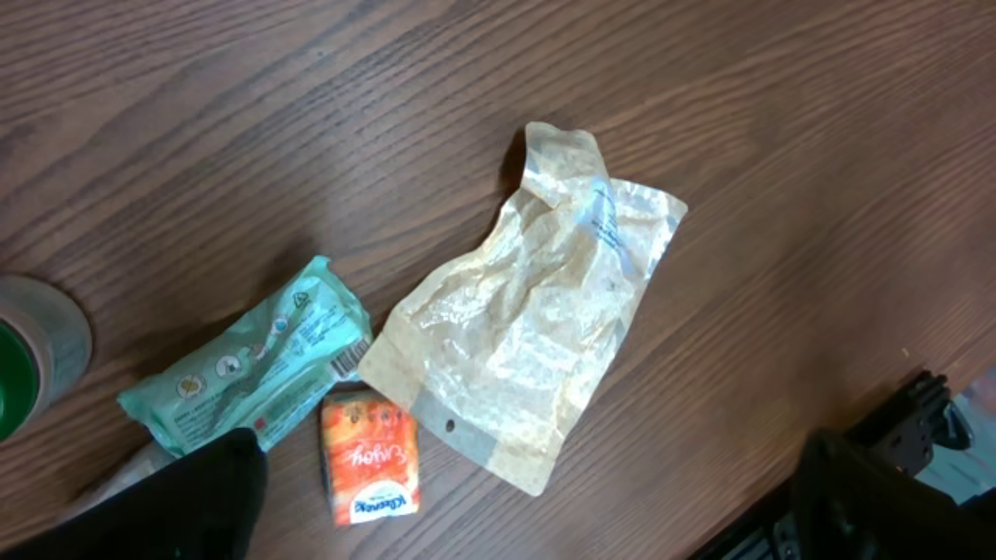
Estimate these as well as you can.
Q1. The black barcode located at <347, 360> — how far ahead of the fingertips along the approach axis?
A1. 16.2 centimetres ahead.

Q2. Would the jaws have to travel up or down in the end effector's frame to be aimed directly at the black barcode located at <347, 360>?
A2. You'd move down.

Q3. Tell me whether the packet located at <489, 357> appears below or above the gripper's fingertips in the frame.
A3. The packet located at <489, 357> appears above the gripper's fingertips in the frame.

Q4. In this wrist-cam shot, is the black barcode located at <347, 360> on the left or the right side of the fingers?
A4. Left, judging by the image.

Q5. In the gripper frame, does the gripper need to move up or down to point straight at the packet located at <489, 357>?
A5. Shift down.

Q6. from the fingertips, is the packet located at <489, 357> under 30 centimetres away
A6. yes

